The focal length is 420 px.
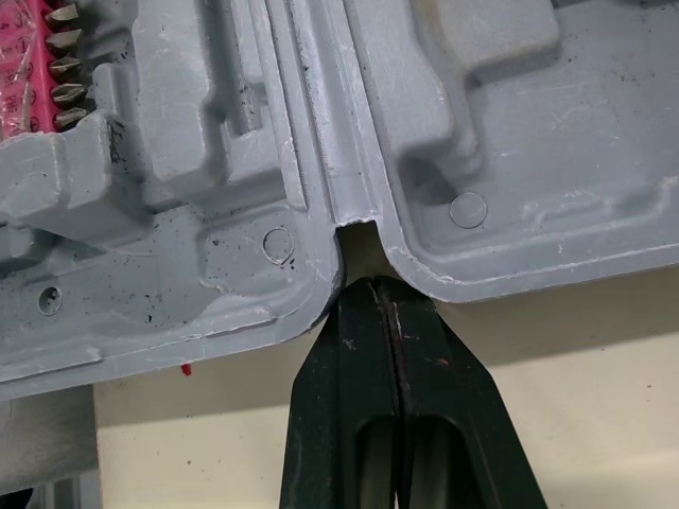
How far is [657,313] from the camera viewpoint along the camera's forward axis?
0.277 feet

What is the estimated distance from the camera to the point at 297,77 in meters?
0.088

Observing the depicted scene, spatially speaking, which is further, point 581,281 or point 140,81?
point 140,81

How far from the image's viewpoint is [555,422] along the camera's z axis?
0.089 metres

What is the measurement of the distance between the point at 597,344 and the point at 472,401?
4.4 centimetres

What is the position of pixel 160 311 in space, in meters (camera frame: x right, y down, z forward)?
(-0.046, 0.014, 0.107)

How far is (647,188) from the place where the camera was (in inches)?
3.31

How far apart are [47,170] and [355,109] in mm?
79

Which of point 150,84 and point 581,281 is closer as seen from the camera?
point 581,281

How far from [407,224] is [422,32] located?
45mm

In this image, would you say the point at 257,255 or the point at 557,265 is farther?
the point at 257,255

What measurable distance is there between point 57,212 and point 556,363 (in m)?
0.124

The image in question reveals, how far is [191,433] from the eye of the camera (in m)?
0.106

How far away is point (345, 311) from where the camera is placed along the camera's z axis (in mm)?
79

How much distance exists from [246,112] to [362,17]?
33mm

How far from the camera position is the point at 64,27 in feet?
0.391

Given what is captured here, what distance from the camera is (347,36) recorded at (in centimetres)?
9.0

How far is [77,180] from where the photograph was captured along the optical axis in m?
0.104

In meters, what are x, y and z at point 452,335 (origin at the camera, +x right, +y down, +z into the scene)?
(0.020, 0.014, 0.073)

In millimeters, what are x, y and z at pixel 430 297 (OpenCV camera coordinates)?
(18, 8, 82)
